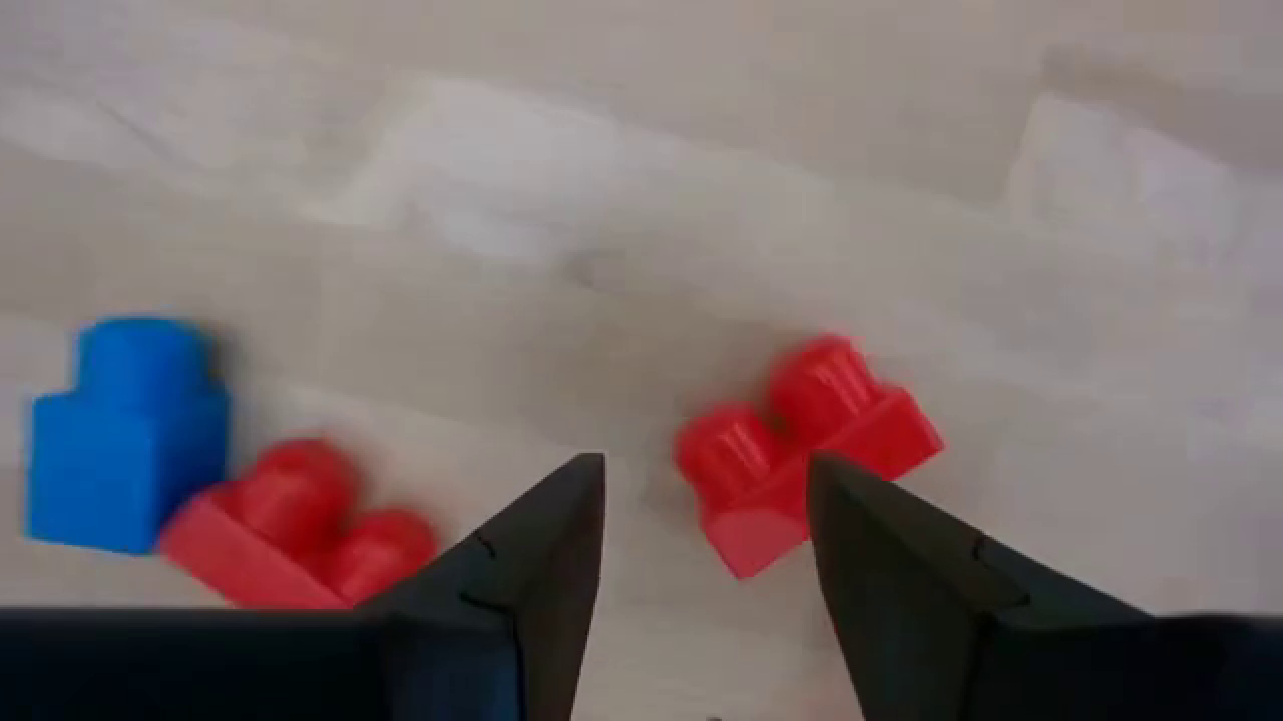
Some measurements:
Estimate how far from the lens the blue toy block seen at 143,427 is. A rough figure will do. around 16cm
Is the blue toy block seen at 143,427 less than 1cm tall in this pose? no
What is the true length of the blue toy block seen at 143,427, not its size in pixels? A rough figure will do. around 6cm
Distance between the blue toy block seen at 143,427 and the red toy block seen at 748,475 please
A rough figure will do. around 16cm
